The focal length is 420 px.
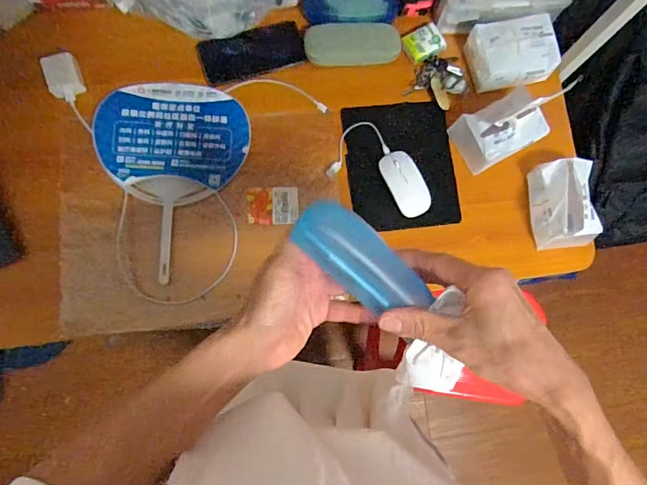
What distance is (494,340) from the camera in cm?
28.3

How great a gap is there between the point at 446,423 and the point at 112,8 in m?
1.330

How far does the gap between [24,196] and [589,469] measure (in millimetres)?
811

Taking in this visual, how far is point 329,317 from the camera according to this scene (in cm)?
39.0

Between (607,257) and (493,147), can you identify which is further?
(607,257)

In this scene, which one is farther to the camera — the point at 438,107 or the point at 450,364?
the point at 438,107

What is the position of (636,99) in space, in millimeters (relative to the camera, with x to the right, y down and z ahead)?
(609, -278, 777)

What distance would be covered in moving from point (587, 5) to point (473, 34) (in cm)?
30.1

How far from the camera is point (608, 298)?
4.820ft

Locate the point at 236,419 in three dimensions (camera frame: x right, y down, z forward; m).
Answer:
(-0.073, 0.150, 0.355)

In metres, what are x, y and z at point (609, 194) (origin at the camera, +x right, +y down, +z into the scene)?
(0.619, -0.103, 0.857)

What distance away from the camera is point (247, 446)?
31.7 centimetres

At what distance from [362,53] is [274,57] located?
188mm

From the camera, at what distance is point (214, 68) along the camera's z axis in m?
0.739

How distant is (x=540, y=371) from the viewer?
0.896 feet

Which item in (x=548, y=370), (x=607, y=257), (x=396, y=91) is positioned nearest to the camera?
(x=548, y=370)

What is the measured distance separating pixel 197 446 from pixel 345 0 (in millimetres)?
664

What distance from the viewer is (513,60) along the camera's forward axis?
0.658 metres

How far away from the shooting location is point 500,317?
0.926 feet

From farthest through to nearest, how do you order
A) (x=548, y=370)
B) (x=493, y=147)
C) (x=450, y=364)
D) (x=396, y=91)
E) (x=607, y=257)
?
(x=607, y=257) → (x=396, y=91) → (x=493, y=147) → (x=450, y=364) → (x=548, y=370)

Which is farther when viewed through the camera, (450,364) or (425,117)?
(425,117)

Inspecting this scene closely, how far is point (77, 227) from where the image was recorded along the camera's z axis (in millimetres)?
646

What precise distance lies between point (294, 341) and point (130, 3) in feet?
2.022
